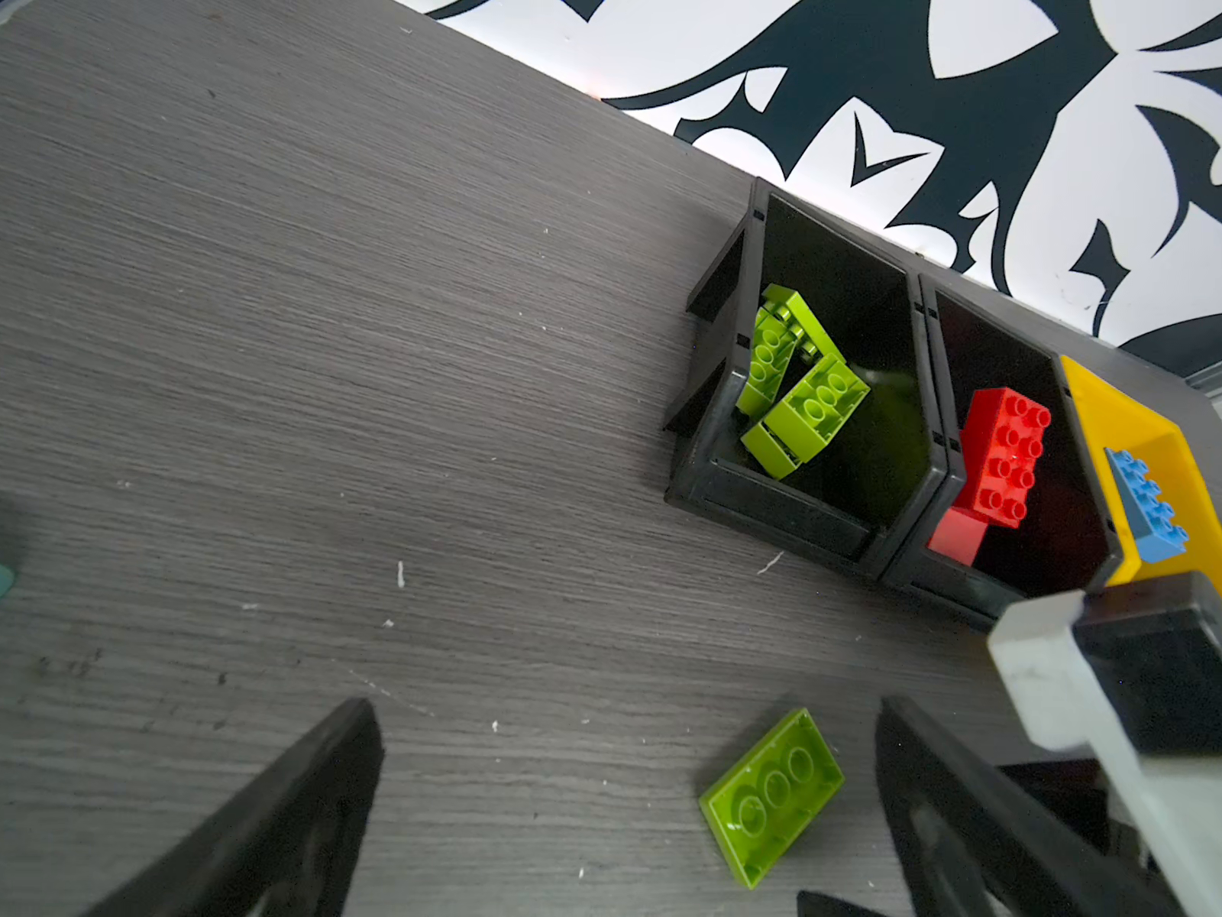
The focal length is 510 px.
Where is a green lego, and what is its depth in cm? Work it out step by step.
Location: (767, 797)
Edges: (740, 761), (803, 828)
Span in pixels = sqrt((803 - 740)^2 + (828 - 761)^2) = 92 px
True span: about 3.8 cm
Distance from the camera = focal length * true span / span in pixels = 510 * 3.8 / 92 = 21.1 cm
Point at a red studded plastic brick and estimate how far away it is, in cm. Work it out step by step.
Location: (1007, 422)
Edges: (982, 517), (1014, 392)
Span in pixels = sqrt((1014 - 982)^2 + (517 - 392)^2) = 129 px
True span: about 6.4 cm
Distance from the camera = focal length * true span / span in pixels = 510 * 6.4 / 129 = 25.3 cm
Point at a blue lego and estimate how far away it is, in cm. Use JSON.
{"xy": [1160, 536], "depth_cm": 31.0}
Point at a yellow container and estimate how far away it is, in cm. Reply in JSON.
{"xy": [1119, 425], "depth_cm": 37.0}
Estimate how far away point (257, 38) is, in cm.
30.9
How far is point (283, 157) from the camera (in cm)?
27.9
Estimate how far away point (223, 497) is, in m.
0.200
